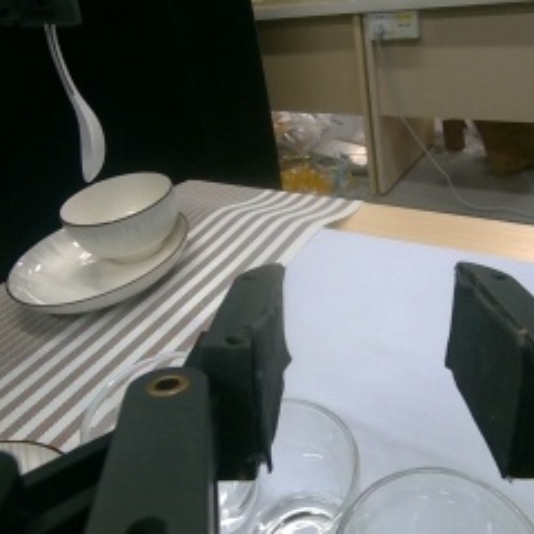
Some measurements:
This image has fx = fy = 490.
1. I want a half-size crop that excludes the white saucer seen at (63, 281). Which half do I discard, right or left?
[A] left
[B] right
[A]
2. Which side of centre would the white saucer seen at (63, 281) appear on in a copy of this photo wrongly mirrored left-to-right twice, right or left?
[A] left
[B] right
[A]
